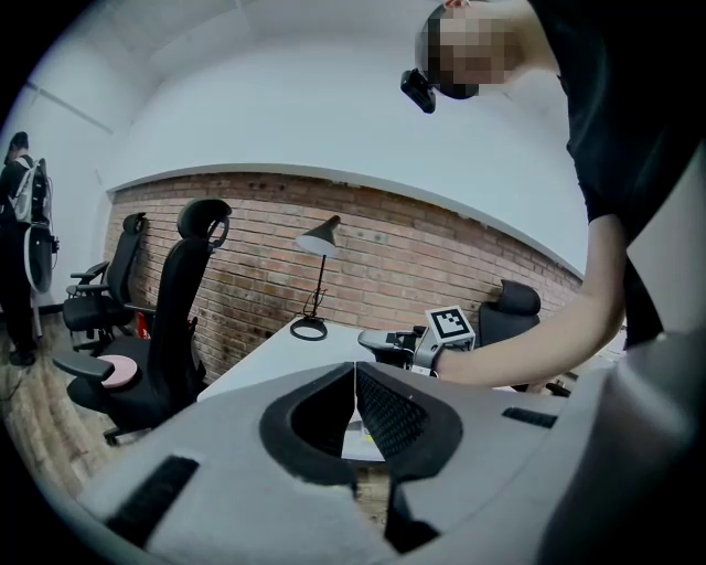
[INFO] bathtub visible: No.
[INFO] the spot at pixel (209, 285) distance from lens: 763 millimetres.
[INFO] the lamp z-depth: 487 millimetres.
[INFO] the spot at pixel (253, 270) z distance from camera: 771 millimetres.
